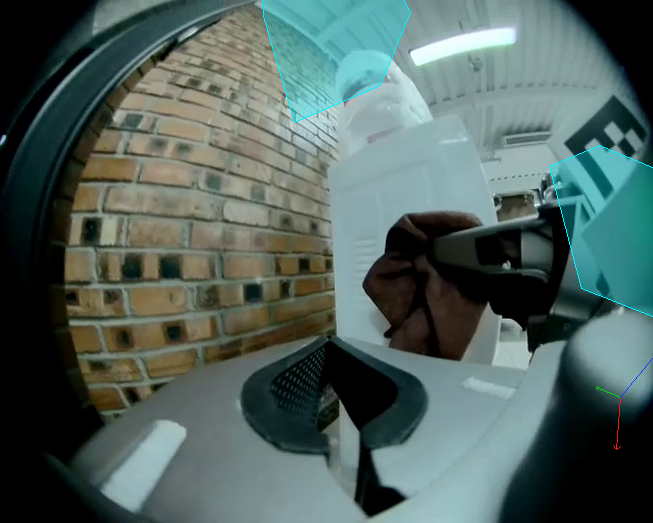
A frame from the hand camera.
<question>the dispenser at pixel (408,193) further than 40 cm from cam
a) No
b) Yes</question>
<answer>a)</answer>
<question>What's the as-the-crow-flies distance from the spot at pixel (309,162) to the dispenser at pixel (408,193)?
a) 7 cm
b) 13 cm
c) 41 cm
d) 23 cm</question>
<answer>c)</answer>
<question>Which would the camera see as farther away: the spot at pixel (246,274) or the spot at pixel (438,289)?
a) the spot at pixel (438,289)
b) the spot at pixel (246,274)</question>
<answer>b)</answer>
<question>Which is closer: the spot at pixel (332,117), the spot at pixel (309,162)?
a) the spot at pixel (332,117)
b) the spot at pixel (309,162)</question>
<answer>b)</answer>
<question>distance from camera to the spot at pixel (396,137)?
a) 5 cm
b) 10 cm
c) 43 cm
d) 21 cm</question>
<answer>d)</answer>
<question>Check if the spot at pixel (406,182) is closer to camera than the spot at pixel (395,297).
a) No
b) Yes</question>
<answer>a)</answer>
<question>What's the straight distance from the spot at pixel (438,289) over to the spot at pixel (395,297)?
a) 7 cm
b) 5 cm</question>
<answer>b)</answer>
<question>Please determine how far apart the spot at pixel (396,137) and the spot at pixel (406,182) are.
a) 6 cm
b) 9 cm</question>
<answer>b)</answer>
